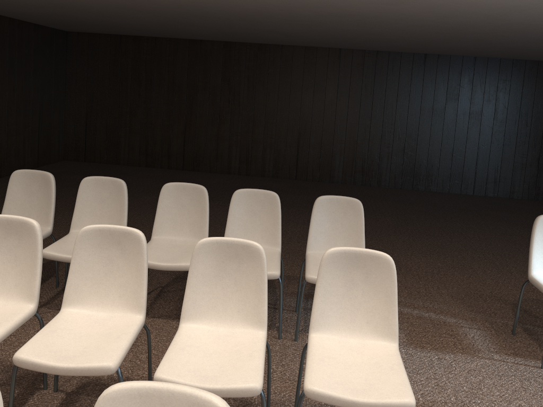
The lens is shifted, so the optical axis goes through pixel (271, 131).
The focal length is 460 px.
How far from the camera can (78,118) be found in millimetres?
8873

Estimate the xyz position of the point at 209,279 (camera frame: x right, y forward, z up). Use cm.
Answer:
(-31, 234, -75)

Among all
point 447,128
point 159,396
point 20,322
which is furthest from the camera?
point 447,128

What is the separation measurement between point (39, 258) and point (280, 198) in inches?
191

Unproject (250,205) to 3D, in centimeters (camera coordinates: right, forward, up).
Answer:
(-16, 352, -56)

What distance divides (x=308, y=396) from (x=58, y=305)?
2.24 meters

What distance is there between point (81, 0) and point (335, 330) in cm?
433

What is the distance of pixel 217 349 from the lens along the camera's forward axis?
2141 millimetres

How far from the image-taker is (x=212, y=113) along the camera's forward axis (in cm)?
865

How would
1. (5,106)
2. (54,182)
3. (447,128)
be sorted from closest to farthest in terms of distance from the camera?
(54,182) < (5,106) < (447,128)

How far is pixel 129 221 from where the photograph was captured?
544 centimetres

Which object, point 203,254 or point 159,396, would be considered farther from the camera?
point 203,254

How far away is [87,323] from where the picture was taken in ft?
7.50

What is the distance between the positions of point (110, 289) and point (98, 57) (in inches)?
281

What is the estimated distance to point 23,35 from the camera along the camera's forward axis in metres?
7.45

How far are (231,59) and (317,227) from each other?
5572mm

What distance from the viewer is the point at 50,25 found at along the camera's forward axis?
7.90 metres

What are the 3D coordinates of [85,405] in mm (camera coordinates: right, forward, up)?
(-942, 2356, -1389)

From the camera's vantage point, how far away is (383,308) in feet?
7.51

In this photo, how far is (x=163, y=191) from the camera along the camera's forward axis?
11.6 ft

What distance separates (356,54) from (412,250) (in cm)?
420

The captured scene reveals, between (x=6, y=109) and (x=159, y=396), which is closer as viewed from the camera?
(x=159, y=396)

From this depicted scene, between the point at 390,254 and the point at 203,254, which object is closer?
the point at 203,254
